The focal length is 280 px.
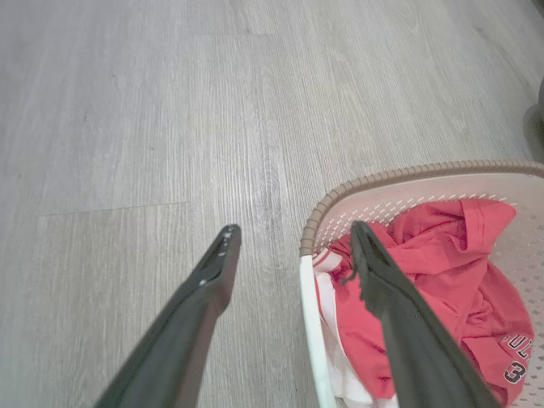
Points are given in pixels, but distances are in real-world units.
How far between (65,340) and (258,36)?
0.519 metres

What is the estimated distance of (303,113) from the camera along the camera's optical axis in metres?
0.433

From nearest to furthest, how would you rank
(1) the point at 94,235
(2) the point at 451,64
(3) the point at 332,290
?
(3) the point at 332,290
(1) the point at 94,235
(2) the point at 451,64

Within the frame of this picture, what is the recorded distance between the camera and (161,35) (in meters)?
0.474

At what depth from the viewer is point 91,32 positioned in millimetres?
470

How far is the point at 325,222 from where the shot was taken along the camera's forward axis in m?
0.248

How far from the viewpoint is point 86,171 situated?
38.7 cm

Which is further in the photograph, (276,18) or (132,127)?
(276,18)

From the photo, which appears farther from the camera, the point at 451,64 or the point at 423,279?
the point at 451,64

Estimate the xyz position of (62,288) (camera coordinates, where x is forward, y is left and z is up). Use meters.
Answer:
(0.337, 0.238, -0.097)

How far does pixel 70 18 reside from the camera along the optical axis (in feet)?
1.568

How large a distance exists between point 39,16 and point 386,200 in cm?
63.8

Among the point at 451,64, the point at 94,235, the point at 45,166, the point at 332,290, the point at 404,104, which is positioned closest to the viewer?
the point at 332,290

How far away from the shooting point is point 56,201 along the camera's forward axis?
372 mm

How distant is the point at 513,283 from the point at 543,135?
335mm

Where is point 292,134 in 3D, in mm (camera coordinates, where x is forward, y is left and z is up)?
(418, -31, 108)

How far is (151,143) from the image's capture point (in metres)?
0.404

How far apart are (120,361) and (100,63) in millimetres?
427

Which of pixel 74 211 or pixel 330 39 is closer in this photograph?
pixel 74 211

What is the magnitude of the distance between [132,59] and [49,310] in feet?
1.226

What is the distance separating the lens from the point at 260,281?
0.343m

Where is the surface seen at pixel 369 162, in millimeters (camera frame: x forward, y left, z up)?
(405, -148, 64)

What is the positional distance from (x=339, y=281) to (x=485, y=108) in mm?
446
